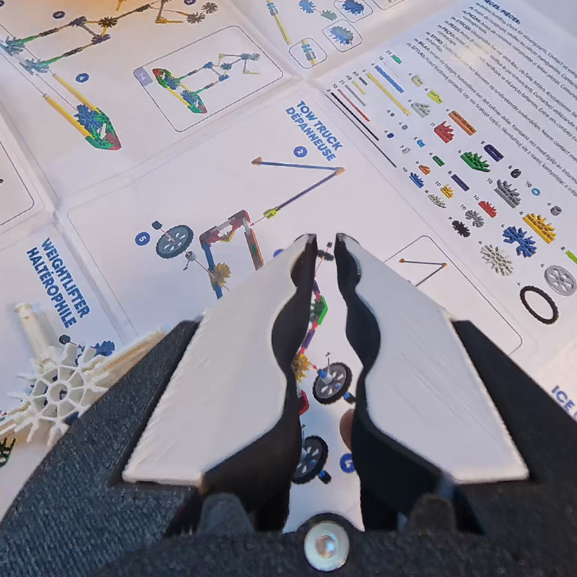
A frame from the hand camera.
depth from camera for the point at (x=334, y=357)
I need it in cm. 17.2 centimeters
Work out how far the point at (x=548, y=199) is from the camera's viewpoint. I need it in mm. 191 millimeters
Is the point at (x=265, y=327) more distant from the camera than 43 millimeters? Yes
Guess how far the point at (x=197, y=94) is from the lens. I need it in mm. 228 millimeters
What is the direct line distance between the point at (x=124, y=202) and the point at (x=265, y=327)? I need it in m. 0.143 meters
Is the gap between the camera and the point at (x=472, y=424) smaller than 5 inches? Yes
